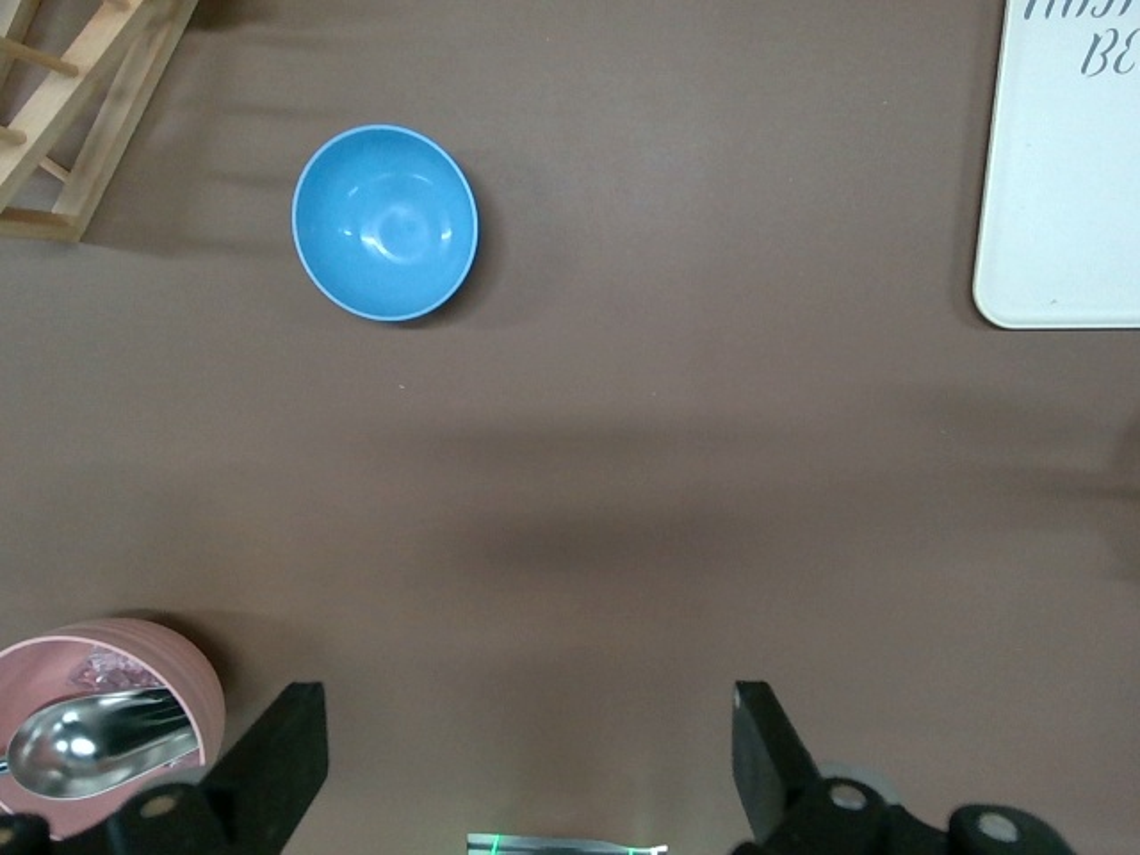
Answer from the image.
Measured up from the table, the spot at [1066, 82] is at 0 mm.
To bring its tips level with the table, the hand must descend 406 mm.
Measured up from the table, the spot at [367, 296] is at 29 mm.
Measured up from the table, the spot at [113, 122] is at 18 mm.
